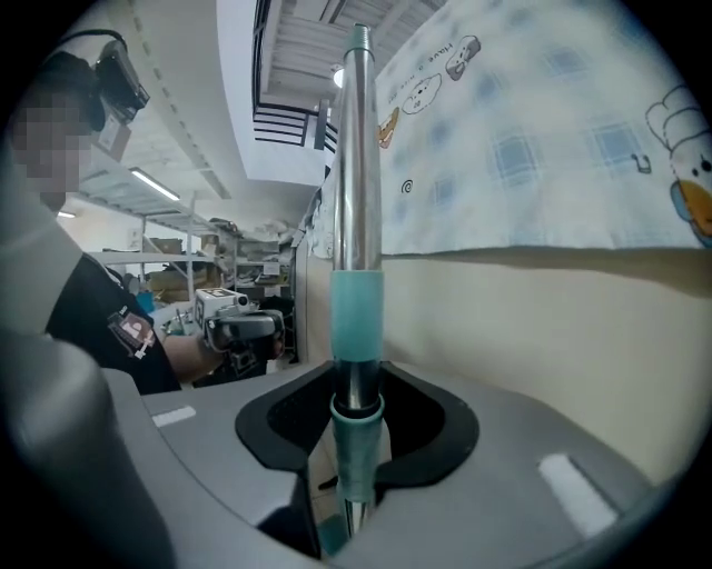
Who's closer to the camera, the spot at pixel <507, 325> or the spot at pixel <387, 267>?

Should be the spot at pixel <507, 325>.

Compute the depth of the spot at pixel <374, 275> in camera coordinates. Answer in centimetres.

Approximately 7.8 centimetres.

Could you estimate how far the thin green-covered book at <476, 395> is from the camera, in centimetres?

I can't answer that: there isn't a thin green-covered book in the photo.

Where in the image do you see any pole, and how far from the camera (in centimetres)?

<359, 221>, 7.7 centimetres

